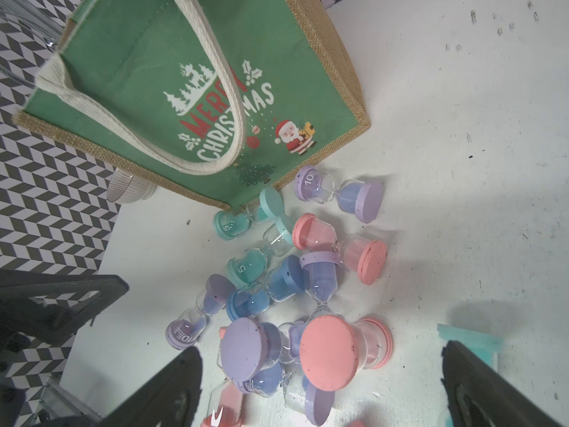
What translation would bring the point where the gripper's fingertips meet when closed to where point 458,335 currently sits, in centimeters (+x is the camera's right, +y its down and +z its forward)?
(13.5, 4.1, 9.4)

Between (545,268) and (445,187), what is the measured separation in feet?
0.333

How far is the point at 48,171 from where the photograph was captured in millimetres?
615

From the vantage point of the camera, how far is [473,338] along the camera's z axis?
0.588 feet

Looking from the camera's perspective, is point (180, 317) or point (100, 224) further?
point (100, 224)

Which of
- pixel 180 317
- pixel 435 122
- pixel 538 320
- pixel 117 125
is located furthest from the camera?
pixel 180 317

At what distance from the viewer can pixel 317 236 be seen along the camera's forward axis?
0.909 ft

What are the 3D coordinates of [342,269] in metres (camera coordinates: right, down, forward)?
(0.068, 0.061, 0.268)

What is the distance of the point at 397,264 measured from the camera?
9.27 inches

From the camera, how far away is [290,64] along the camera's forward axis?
24.6cm

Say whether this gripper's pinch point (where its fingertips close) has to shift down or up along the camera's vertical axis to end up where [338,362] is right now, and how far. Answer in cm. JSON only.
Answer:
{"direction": "down", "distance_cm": 3.6}

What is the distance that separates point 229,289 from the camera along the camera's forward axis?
0.340 metres

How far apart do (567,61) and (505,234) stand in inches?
7.16

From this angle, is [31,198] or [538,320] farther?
[31,198]

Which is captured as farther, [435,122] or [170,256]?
[170,256]

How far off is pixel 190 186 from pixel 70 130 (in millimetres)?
126

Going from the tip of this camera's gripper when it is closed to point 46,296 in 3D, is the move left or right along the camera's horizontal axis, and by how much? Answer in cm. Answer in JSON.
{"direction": "left", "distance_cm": 16.2}

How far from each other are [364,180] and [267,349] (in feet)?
0.687

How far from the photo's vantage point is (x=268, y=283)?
0.949 feet

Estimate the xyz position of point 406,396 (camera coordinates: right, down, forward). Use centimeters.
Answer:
(10.7, 14.9, 19.3)

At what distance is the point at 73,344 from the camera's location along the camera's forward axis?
624 mm

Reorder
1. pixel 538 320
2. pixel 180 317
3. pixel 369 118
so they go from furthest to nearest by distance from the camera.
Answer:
1. pixel 180 317
2. pixel 369 118
3. pixel 538 320

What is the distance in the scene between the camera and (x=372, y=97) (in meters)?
0.334

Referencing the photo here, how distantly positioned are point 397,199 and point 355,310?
0.409 ft

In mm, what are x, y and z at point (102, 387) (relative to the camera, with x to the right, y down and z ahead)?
(-328, 294, 450)

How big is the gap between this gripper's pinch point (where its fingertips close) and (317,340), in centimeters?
7.7

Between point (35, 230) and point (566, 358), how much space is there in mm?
890
